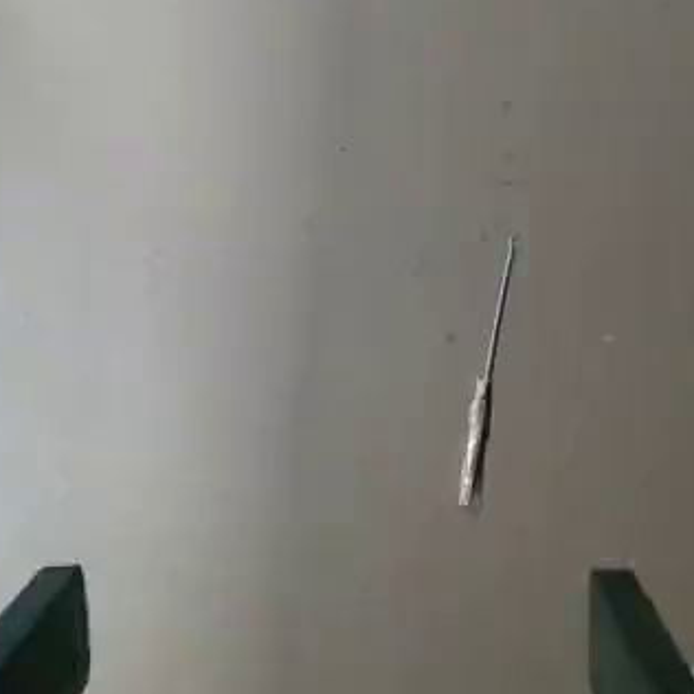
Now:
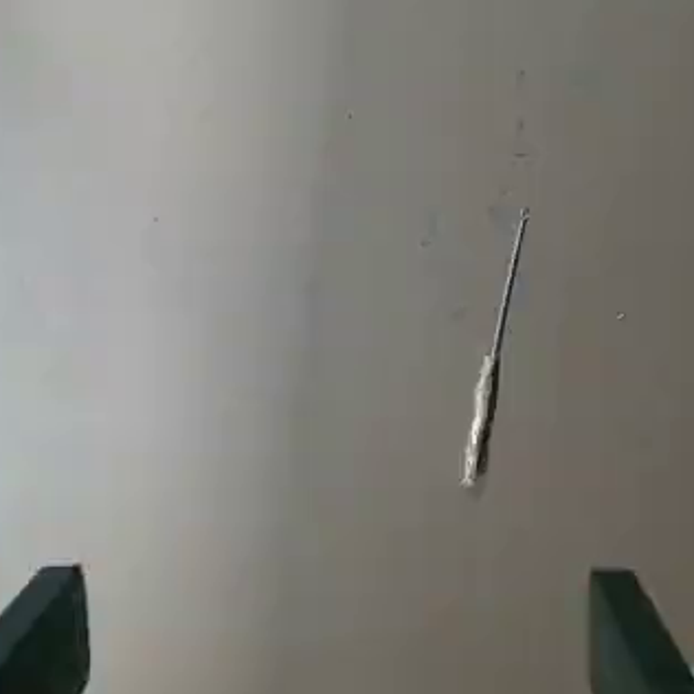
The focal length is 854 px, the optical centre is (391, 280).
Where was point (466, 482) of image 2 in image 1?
[463, 501]
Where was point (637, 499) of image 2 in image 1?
[630, 512]
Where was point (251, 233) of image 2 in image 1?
[248, 261]
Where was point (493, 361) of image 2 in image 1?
[486, 384]
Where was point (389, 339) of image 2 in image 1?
[384, 361]
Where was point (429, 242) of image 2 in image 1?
[421, 266]
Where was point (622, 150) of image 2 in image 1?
[605, 173]
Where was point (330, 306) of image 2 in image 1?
[326, 330]
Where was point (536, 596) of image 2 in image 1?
[534, 610]
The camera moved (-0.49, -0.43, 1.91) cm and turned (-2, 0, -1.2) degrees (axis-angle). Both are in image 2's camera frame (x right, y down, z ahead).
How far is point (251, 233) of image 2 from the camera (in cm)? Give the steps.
In image 1: (248, 261)
Lens distortion: small
Without the rotation = (248, 261) rotated by (2, 0, 1.2) degrees = (249, 228)
Disparity in y = 228 - 233 = -5 px, too small to triangulate
Depth by eye: about 60.4 cm
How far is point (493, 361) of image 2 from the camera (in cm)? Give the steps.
In image 1: (486, 384)
Lens distortion: small
Without the rotation = (486, 384) rotated by (2, 0, 1.2) degrees = (484, 356)
Disparity in x = 484 - 493 = -9 px, too small to triangulate
Depth by eye: about 60.2 cm
